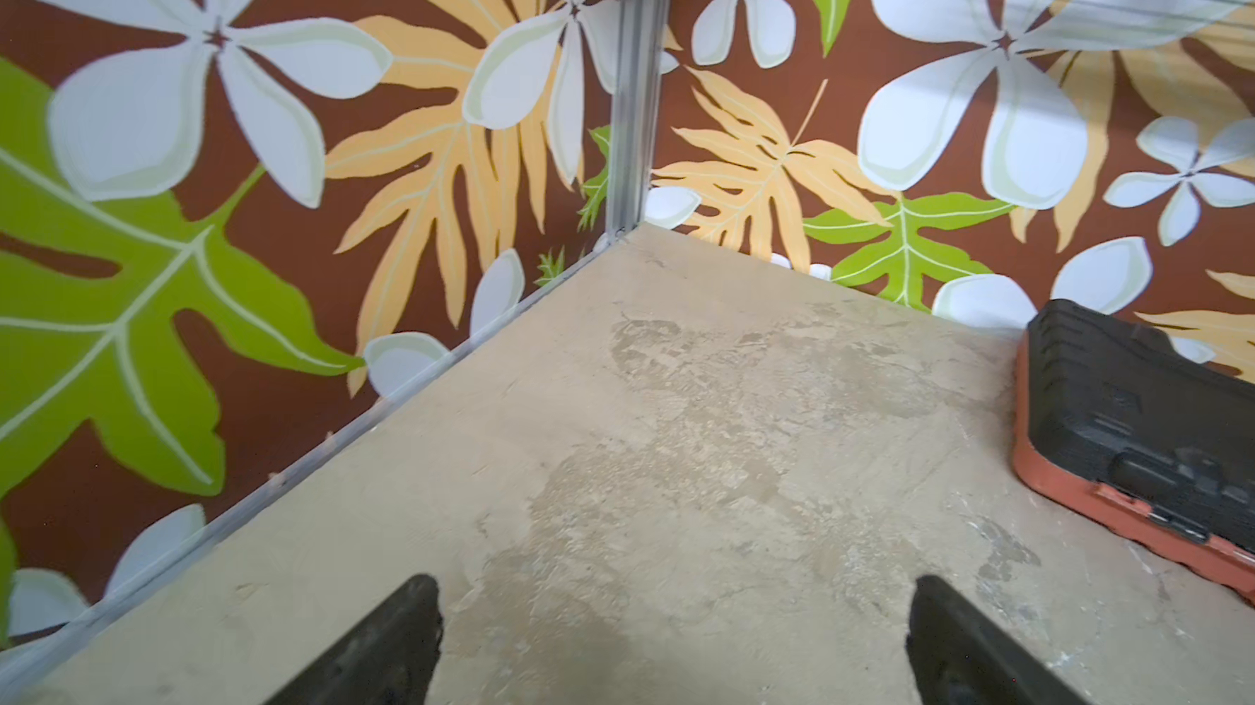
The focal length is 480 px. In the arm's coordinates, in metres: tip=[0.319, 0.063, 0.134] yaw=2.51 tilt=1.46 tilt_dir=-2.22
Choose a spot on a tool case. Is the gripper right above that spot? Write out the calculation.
Tool case: at (1174, 431)
Where the gripper would land: below the picture
Offset right in the picture ≈ 0.304 m
Offset up in the picture ≈ 0.147 m
Picture right, in the arm's axes = (cos(yaw), sin(yaw)) = (cos(2.51), sin(2.51)) = (-0.807, 0.590)
Picture up, in the arm's axes = (-sin(yaw), cos(yaw)) = (-0.590, -0.807)
Move = offset right × picture right + offset up × picture up = 0.304 × (-0.807, 0.590) + 0.147 × (-0.590, -0.807) = (-0.332, 0.061) m
Goal = tip + move = (0.319, 0.063) + (-0.332, 0.061) = (-0.013, 0.124) m
Distance to move = √((-0.332)² + 0.061²) = 0.338 m
Lined up (within 0.02 m)? 0.338 ≥ 0.02, so no
